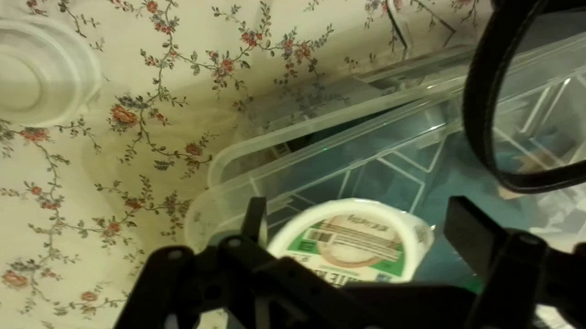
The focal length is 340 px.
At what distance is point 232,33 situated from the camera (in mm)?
491

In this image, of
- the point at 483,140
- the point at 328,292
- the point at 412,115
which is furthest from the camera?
the point at 412,115

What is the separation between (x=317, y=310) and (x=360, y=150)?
246 millimetres

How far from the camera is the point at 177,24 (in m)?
0.47

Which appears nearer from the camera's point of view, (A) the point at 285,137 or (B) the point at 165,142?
(A) the point at 285,137

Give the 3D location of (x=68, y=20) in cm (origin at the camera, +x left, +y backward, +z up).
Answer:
(30.1, -44.7, 19.6)

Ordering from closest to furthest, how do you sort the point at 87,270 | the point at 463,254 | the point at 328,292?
the point at 328,292 → the point at 463,254 → the point at 87,270

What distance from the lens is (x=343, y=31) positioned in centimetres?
52.0

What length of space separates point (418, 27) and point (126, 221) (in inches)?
22.84

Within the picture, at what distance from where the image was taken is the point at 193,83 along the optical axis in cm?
51.1

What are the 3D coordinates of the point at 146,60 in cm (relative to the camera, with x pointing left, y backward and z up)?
(21.5, -48.5, 15.6)

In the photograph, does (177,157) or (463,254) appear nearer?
(463,254)

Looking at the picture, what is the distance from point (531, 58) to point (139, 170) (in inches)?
20.93

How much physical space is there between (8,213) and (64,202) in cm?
8.4

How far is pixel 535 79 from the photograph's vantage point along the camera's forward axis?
0.976ft

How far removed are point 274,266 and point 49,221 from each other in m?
0.61

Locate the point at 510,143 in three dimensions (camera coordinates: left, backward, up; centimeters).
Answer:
(-21.0, -32.9, 2.4)

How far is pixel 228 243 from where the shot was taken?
11.4 cm

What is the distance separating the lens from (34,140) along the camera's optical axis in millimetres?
497

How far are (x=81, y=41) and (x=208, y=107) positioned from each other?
187mm

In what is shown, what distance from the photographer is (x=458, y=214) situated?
150 mm

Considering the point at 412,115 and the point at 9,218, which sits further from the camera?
the point at 9,218

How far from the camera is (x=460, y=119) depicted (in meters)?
0.31
